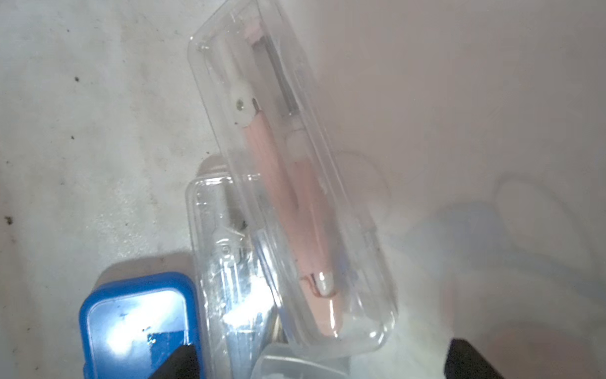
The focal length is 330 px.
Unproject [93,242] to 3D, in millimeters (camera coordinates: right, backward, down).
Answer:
(-107, -174, 25)

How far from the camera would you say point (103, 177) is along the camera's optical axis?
16.9 cm

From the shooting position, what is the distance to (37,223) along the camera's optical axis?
0.175 meters

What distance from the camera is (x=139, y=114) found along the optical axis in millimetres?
165

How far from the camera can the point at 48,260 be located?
178 mm

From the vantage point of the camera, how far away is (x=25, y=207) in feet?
0.570

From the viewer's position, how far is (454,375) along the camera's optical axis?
0.308 feet

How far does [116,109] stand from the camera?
6.49 inches

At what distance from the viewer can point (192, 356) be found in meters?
0.095

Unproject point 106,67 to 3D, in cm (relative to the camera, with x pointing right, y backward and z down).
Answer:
(-9.5, -16.3, -5.6)

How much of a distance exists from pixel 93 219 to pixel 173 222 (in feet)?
0.135

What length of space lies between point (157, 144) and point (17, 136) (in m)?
0.070

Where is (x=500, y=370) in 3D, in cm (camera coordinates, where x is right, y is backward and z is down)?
(7.5, -12.8, 6.5)

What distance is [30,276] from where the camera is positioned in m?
0.181
